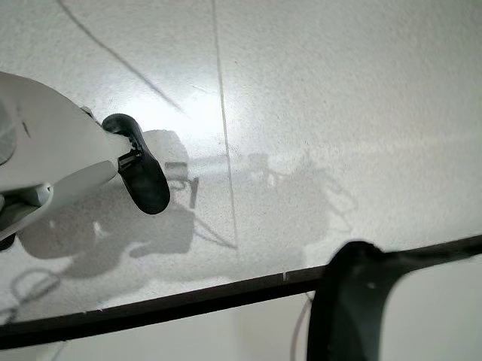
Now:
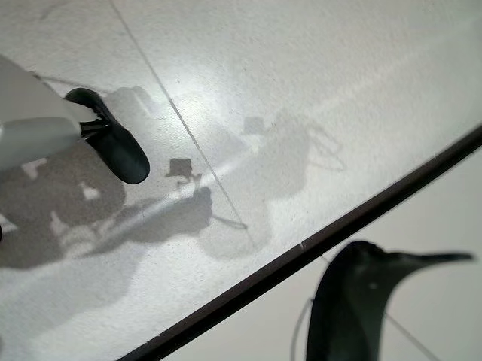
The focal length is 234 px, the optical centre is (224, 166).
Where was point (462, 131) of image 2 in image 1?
[480, 229]
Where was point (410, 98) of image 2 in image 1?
[443, 177]
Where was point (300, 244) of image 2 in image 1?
[284, 274]
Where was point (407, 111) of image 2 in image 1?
[435, 187]
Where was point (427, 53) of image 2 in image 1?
[473, 141]
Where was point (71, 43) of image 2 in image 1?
out of view
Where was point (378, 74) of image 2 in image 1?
[422, 140]
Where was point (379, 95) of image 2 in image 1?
[416, 161]
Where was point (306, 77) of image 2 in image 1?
[354, 115]
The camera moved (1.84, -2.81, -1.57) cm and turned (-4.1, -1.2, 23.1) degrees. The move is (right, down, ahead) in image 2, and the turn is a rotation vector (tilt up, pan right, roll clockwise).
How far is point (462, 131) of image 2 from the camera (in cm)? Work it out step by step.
In image 1: (480, 229)
Lens distortion: too large to triangulate
Depth by eye ≈ 29.4 cm
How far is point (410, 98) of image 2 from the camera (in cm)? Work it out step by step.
In image 1: (443, 177)
Lens distortion: too large to triangulate
Depth by eye ≈ 29.1 cm
